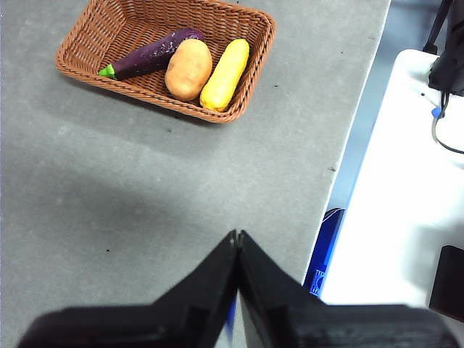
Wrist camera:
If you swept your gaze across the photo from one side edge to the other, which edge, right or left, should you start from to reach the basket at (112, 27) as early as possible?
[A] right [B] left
[B] left

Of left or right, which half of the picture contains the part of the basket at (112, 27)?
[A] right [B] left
[B] left

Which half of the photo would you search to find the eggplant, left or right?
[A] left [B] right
[A] left

